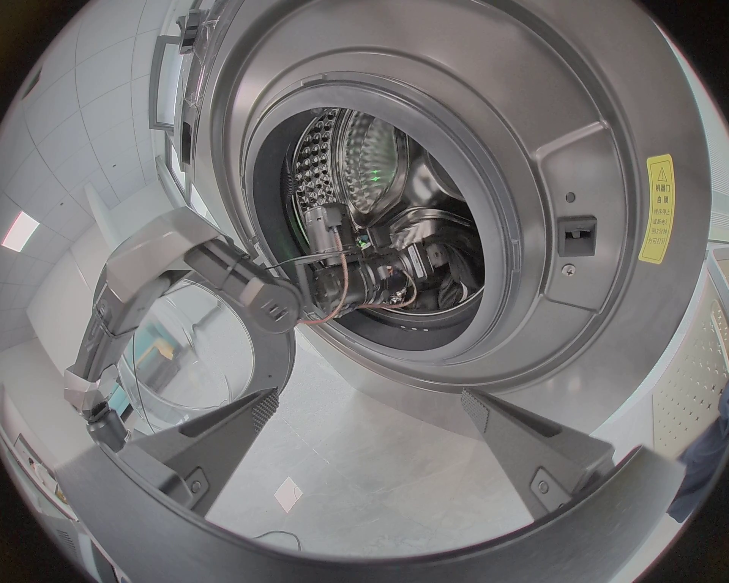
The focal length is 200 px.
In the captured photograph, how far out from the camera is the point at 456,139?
7.7 cm

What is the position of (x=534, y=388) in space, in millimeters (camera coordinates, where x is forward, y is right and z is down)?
(144, 169, 99)

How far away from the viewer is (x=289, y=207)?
0.941 feet

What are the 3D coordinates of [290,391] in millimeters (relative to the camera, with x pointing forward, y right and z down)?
(730, -308, 420)

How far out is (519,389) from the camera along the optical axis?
0.518ft

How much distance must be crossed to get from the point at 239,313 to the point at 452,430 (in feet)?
1.674

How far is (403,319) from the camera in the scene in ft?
1.013

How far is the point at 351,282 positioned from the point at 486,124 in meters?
0.173

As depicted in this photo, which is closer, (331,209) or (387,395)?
(331,209)

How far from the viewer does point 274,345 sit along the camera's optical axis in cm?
34.9

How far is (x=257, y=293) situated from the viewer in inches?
7.14

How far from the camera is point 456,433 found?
1.219ft

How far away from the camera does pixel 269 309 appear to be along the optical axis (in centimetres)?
18.7

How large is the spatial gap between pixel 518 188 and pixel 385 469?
22.43 inches

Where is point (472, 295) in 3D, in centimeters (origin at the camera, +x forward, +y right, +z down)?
(22.8, 13.5, 0.7)

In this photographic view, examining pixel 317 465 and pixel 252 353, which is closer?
pixel 252 353

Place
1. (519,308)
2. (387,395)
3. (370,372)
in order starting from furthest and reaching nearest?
1. (387,395)
2. (370,372)
3. (519,308)

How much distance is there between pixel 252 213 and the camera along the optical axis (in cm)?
23.1

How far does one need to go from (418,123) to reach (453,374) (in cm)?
24.4

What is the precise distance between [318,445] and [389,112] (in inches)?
28.23

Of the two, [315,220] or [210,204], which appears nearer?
[315,220]

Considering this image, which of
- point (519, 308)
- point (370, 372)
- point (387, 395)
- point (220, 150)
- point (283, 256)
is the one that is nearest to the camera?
point (519, 308)

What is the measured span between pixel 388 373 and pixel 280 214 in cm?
31.5
